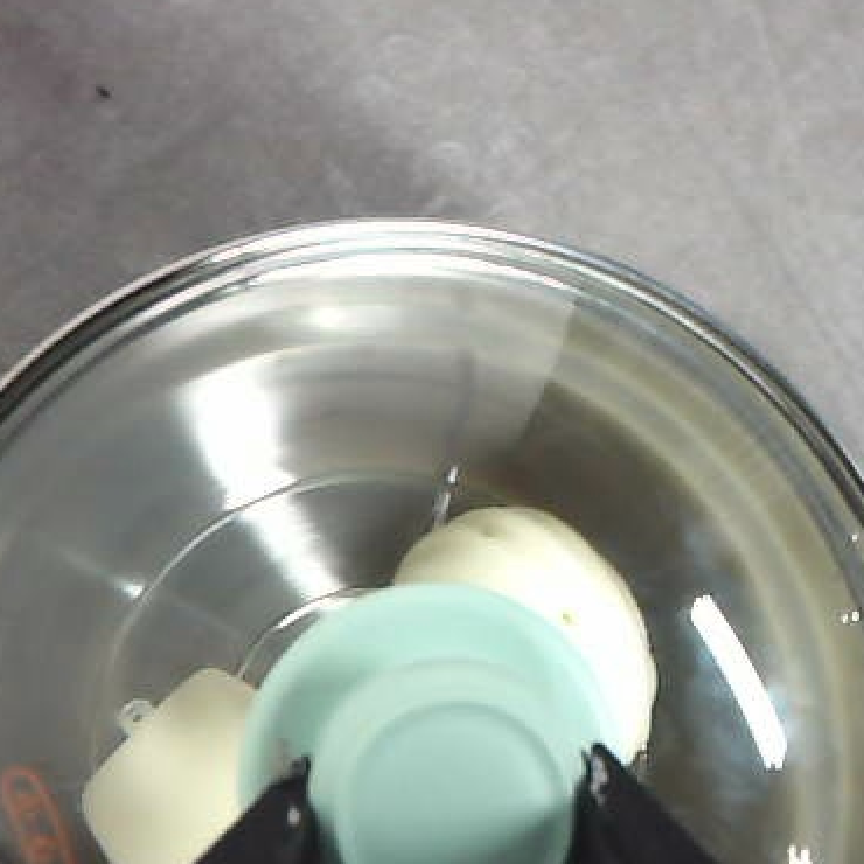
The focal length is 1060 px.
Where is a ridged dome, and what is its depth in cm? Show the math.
Location: (542, 577)
Opposite edges: (441, 525), (656, 683)
Size in pixels = √((656 − 441)² + (683 − 525)²) = 267 px
Actual size ≈ 4.5 cm
Distance = focal length × actual size ÷ size in pixels = 1060 × 4.5 ÷ 267 = 17.9 cm
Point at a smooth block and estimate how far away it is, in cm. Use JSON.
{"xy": [166, 788], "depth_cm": 17.0}
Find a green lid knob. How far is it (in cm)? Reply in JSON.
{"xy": [444, 732], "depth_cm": 10.6}
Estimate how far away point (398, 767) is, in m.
0.105
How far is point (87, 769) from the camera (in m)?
0.169
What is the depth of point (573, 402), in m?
0.171
